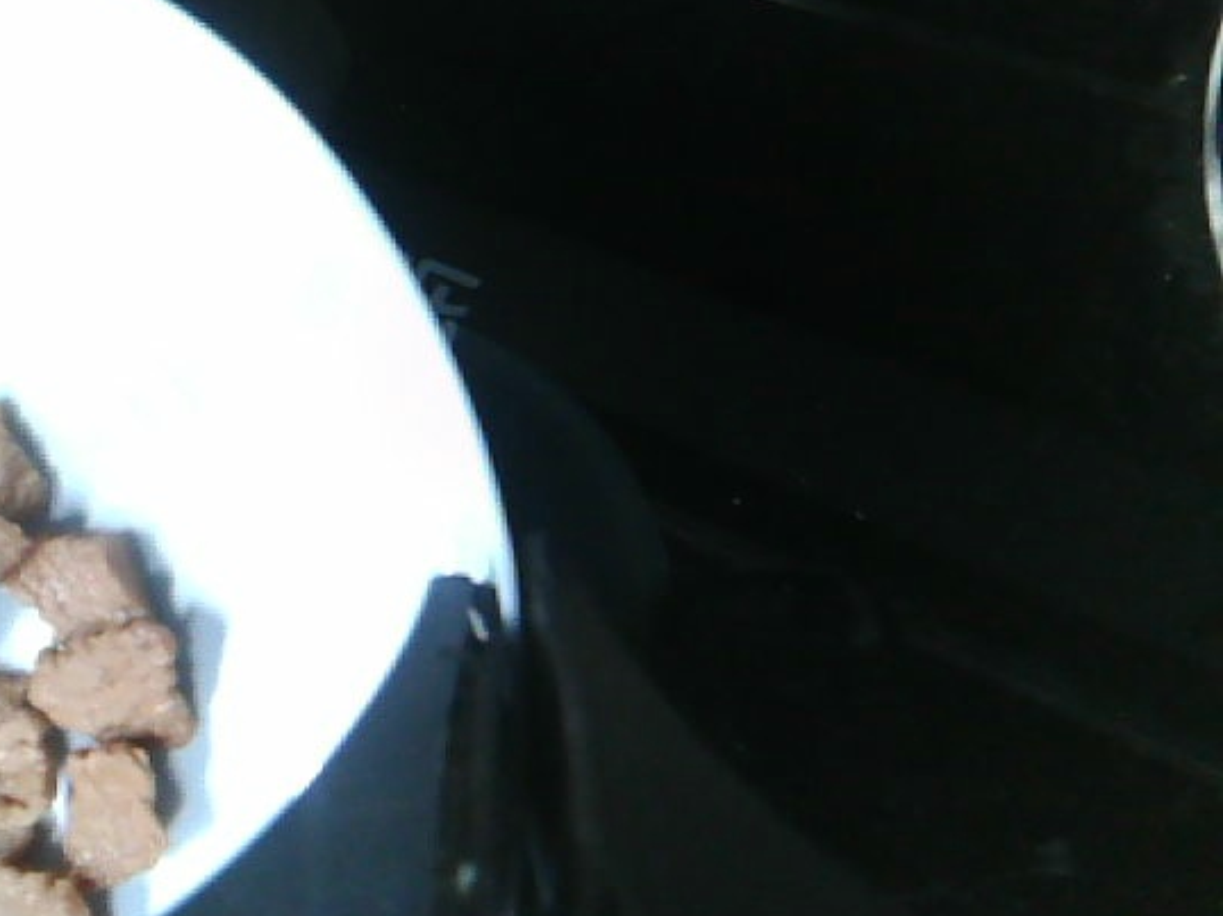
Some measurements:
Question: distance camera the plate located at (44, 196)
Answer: around 147 mm

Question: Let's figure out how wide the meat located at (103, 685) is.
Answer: around 14 mm

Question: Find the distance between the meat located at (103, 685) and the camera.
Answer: around 146 mm

